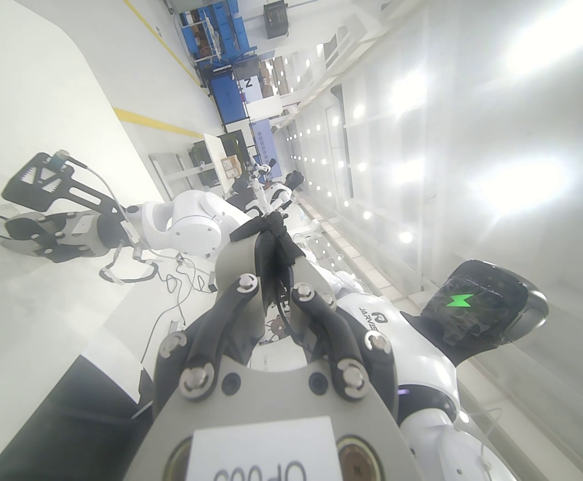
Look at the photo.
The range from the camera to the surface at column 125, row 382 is 72.8 centimeters.
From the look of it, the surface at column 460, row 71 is 322.9 centimeters from the camera.
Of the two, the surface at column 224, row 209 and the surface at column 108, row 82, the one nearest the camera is the surface at column 224, row 209.
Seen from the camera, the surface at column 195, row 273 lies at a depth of 211.0 centimeters.
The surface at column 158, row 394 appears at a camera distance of 6.5 centimeters.
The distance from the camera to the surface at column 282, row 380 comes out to 6.4 centimeters.
